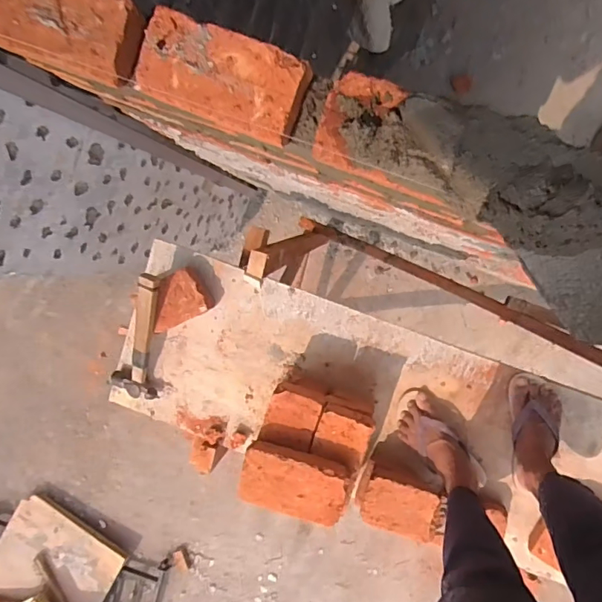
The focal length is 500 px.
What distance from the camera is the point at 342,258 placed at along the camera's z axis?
88.71 inches

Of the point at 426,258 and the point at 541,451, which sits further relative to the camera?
the point at 426,258

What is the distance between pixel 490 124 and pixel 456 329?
5.901ft

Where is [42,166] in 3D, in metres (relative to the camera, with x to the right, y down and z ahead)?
(-0.520, -0.273, 1.050)

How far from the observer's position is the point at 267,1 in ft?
5.41

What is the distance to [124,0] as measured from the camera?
1.994 feet

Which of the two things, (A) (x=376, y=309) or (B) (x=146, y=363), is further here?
(A) (x=376, y=309)

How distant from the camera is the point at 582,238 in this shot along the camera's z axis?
13.64 inches

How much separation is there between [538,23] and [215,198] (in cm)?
149.7

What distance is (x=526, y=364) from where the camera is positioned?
213.0 centimetres

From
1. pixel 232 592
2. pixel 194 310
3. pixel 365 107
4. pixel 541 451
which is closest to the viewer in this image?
pixel 365 107

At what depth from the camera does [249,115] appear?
1.947 feet

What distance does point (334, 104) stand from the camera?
56.8cm

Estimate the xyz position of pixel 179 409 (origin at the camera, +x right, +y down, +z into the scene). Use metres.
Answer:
(-0.277, 0.252, 1.169)

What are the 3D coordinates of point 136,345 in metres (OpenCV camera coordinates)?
(-0.356, 0.099, 1.113)

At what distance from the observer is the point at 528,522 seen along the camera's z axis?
1.02 meters

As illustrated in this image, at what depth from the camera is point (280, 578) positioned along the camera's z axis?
2.52m

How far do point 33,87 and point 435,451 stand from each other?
3.388 feet

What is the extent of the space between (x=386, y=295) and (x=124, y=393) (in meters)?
1.36

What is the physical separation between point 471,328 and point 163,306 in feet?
5.08

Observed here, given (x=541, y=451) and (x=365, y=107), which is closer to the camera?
(x=365, y=107)

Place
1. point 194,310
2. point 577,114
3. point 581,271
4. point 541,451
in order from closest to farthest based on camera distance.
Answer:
point 581,271 → point 541,451 → point 194,310 → point 577,114

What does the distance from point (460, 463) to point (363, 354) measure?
0.30 metres
